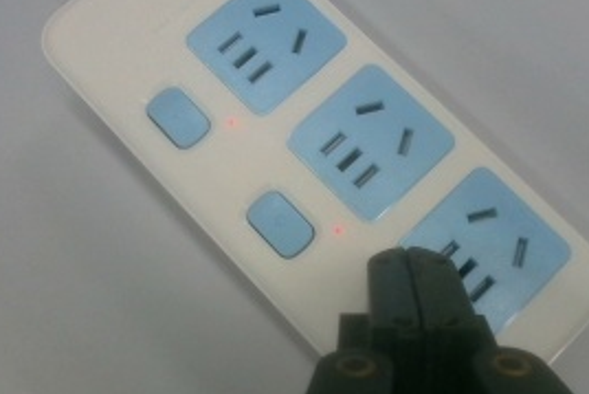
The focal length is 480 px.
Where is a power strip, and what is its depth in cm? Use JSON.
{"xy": [324, 168], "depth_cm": 12.9}
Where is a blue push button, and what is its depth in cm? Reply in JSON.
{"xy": [278, 223], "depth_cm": 12.7}
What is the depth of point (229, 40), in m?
0.135
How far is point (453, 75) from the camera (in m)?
0.167
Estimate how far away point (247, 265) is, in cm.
12.6
